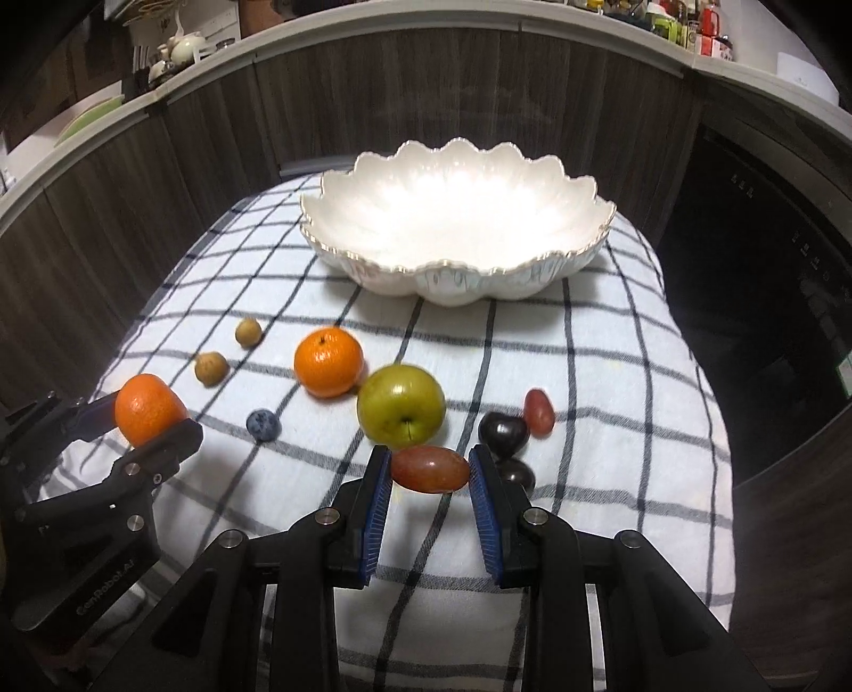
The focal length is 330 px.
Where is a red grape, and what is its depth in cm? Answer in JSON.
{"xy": [430, 469], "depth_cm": 10.7}
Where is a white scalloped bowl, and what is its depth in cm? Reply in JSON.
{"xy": [453, 282], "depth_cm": 19.3}
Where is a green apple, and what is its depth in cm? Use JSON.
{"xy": [401, 413], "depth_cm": 16.0}
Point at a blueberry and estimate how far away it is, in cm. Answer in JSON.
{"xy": [262, 423], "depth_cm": 18.5}
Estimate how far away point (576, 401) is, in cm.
19.6
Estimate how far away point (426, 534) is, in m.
0.156
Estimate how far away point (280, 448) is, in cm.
18.8
